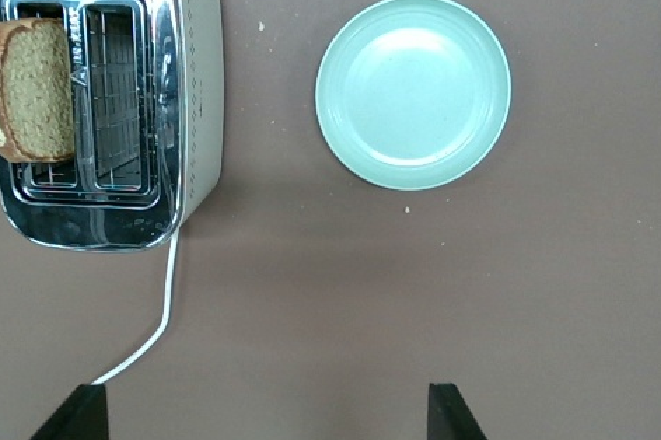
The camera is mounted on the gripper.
Q1. During a left-to-right gripper sweep in the camera's view, is the toaster reached before or after the gripper's present spot?
A1. before

Q2. Which side should I shove the toaster from, right or left, so it slides out of the frame across the more distant side edge?
A2. left

